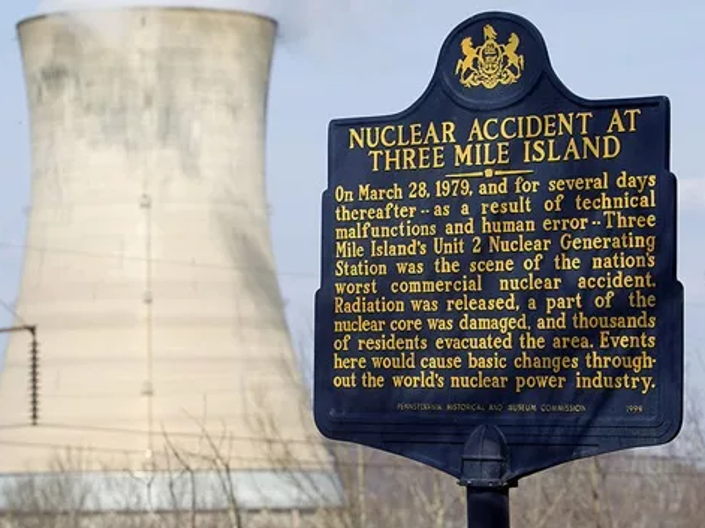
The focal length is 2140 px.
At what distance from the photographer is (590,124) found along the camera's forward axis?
8610mm

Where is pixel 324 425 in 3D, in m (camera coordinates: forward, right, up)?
(9.01, -0.12, -0.68)

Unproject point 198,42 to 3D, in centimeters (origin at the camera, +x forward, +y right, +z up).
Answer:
(2560, -184, 265)

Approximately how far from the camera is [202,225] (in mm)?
26615

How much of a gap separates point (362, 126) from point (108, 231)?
18.1 meters

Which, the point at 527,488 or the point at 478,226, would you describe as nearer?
the point at 478,226

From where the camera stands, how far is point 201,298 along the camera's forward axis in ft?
87.2

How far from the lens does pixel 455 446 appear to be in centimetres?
874

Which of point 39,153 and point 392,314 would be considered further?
point 39,153

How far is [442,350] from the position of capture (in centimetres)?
870

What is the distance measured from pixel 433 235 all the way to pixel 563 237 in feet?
1.83

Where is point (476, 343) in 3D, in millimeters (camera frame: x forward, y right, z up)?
(8634, 500, -319)

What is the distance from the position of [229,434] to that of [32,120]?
4.73 metres

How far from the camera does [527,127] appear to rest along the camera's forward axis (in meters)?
8.71

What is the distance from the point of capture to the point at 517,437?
8590mm

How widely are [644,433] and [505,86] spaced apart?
154cm

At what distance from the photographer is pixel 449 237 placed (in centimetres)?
873

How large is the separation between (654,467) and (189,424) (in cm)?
652

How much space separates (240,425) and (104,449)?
77.6 inches

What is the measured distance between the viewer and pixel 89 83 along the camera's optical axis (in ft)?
84.9

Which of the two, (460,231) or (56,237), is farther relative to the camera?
(56,237)
